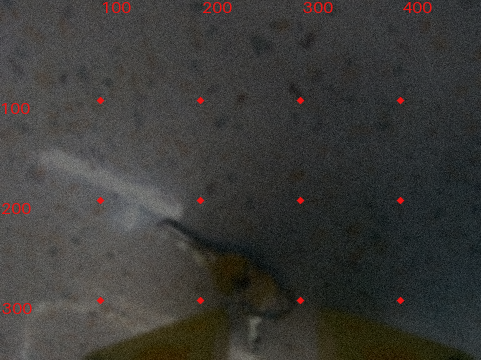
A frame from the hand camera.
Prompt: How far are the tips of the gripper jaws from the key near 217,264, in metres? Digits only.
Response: 0.024

